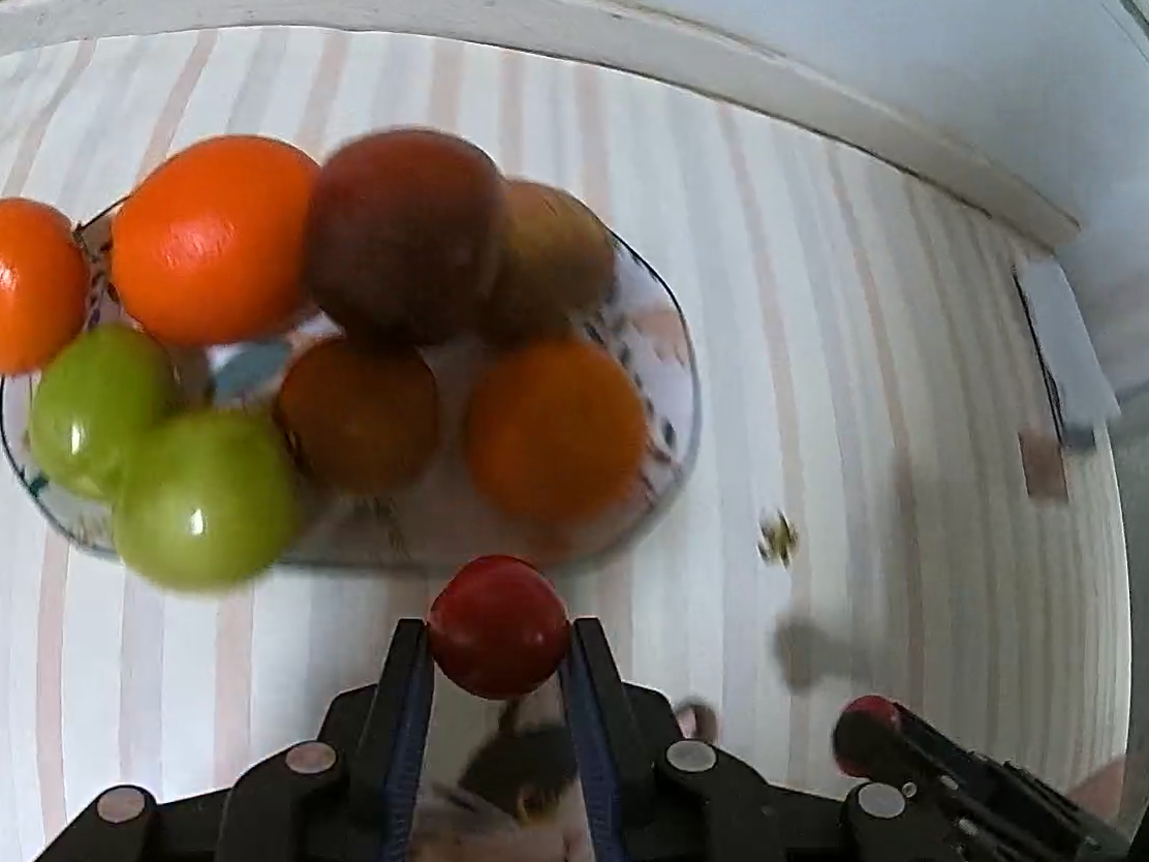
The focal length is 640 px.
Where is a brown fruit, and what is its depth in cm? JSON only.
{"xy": [405, 224], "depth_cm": 15.1}
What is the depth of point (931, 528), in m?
0.296
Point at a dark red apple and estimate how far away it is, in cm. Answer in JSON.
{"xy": [497, 625], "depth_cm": 11.4}
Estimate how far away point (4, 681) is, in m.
0.189
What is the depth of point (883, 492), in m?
0.294
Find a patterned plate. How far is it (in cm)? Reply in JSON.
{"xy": [434, 522], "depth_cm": 22.9}
